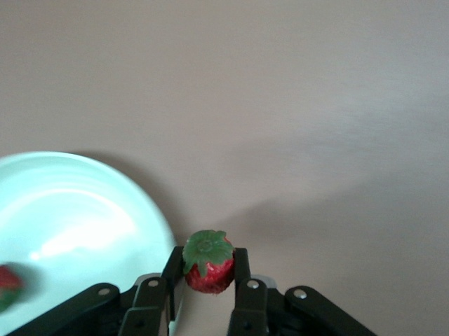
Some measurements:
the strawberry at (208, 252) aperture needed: 2.5 cm
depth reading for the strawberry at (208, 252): 13.7 cm
